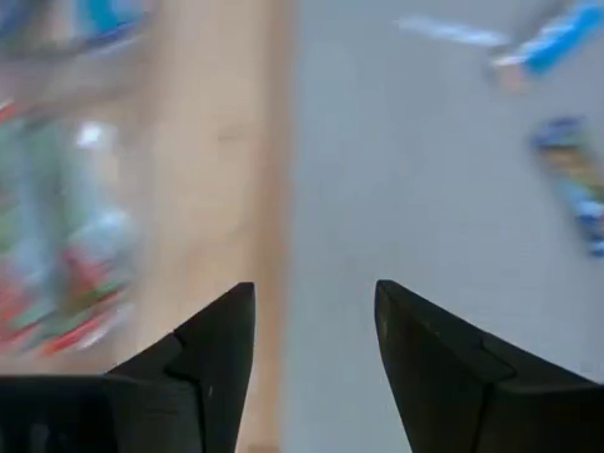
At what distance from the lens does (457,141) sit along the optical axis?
36.1 centimetres

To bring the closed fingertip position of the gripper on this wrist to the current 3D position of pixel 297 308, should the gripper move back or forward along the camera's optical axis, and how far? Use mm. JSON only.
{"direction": "forward", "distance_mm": 210}

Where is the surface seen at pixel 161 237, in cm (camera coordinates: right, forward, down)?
(-10.1, 28.9, 0.8)

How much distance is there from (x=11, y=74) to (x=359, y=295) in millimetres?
296

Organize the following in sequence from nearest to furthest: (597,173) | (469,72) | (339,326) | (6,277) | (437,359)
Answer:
(437,359) → (6,277) → (339,326) → (469,72) → (597,173)

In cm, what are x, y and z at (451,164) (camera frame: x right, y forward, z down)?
(12.9, 36.0, -5.4)

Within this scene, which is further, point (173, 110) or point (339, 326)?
point (339, 326)

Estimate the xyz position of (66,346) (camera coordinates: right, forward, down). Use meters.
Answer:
(-0.161, 0.268, 0.082)

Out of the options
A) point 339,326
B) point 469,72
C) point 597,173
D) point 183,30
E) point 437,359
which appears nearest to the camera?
point 437,359

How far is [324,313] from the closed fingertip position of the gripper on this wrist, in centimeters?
22.3

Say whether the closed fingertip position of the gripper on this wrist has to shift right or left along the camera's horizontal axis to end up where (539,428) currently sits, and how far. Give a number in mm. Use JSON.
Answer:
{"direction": "right", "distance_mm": 24}

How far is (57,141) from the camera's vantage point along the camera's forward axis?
267mm

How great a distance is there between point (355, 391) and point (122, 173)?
249 millimetres

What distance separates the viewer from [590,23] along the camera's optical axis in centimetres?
39.5

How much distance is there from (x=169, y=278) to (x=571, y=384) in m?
0.268

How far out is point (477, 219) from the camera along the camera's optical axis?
0.368m

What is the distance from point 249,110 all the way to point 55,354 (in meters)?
0.221

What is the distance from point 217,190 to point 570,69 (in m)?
0.354

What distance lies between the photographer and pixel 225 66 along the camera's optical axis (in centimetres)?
30.2

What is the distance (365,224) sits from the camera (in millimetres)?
337

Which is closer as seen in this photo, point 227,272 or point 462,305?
point 227,272

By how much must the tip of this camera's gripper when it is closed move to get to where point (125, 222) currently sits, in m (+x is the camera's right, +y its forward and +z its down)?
(-0.129, 0.171, -0.023)

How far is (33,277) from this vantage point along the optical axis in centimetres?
26.2

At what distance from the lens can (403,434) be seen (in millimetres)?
350

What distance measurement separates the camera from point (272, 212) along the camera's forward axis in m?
0.313

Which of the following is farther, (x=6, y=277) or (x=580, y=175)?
(x=580, y=175)

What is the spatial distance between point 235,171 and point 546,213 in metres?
0.292
